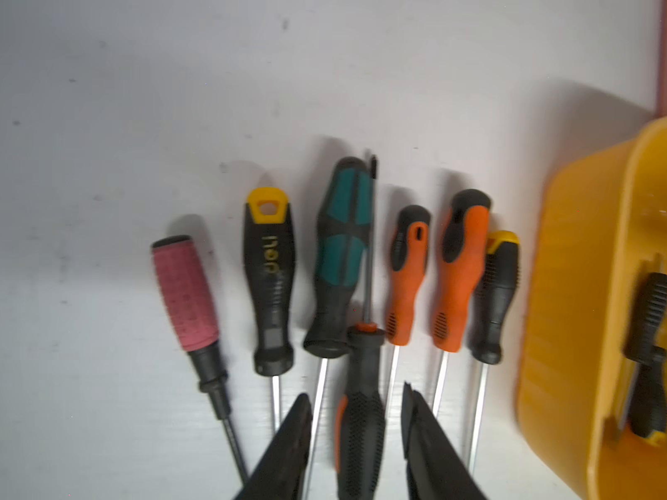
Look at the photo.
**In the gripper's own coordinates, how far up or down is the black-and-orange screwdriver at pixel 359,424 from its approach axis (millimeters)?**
67 mm down

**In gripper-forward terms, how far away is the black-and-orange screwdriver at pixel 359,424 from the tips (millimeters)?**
36 mm

